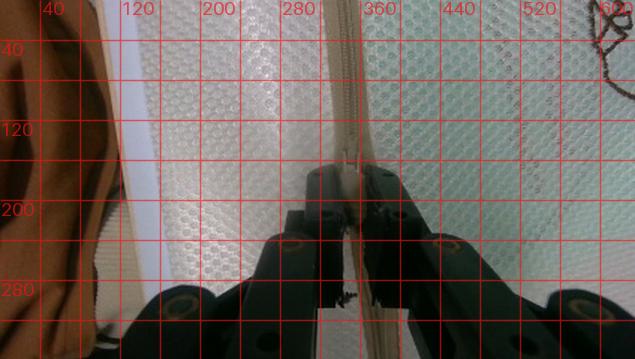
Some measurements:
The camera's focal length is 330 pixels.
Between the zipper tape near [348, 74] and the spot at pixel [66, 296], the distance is 20.8 cm.
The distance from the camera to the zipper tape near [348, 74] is 11.3 cm.
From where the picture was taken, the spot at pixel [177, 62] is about 13.1 cm away.
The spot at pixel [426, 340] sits 6.7 cm from the camera.
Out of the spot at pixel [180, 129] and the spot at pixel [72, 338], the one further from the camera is the spot at pixel [72, 338].
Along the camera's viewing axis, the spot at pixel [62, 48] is 18.9 cm out.
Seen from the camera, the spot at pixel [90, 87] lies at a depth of 19.5 cm.
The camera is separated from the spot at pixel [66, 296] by 19.2 cm.
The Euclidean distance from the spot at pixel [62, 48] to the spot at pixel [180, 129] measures 12.1 cm.
